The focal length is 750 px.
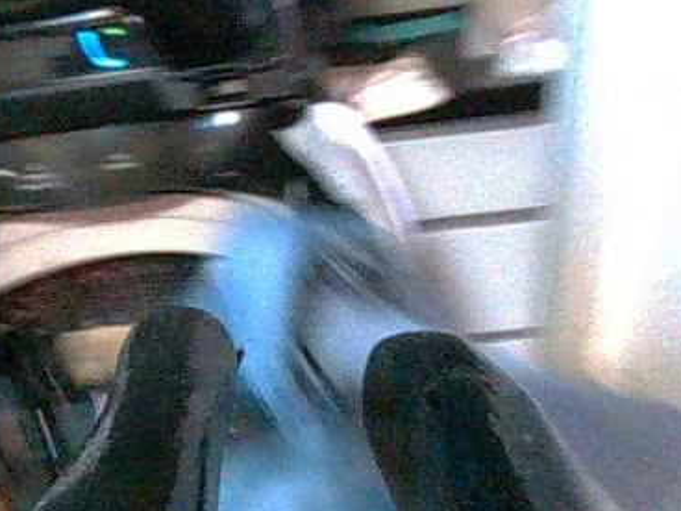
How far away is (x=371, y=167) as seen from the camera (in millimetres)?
568

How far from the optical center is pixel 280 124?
2.416 feet

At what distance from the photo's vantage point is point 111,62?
0.714 metres

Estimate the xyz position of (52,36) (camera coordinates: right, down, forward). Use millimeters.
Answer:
(-275, -210, 694)

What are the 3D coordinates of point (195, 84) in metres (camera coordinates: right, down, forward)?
(-0.144, -0.168, 0.728)

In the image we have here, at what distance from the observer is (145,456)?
65 millimetres

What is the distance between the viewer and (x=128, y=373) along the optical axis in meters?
0.080

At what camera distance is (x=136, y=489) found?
2.41 inches

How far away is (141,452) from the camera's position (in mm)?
65

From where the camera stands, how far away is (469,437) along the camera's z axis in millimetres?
74

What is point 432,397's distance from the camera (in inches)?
3.26
